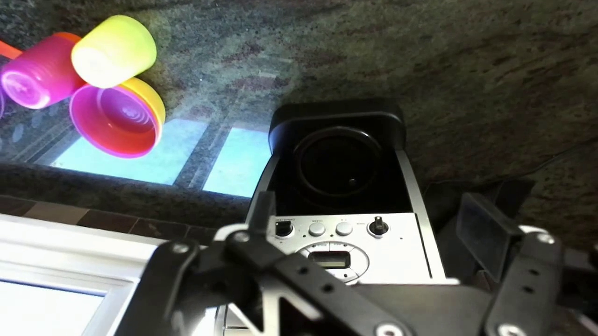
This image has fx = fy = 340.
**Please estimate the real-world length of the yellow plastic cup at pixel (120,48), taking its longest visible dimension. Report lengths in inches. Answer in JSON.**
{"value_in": 4.1}

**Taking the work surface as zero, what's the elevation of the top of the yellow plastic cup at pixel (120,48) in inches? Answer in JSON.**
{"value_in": 3.4}

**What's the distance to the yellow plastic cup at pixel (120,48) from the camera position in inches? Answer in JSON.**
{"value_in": 16.5}

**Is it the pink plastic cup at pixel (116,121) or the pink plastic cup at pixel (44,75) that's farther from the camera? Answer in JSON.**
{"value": "pink plastic cup at pixel (116,121)"}

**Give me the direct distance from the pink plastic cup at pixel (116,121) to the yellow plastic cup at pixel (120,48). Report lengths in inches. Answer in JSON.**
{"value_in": 6.0}

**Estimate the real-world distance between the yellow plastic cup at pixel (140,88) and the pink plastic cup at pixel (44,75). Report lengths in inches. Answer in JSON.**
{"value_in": 4.2}

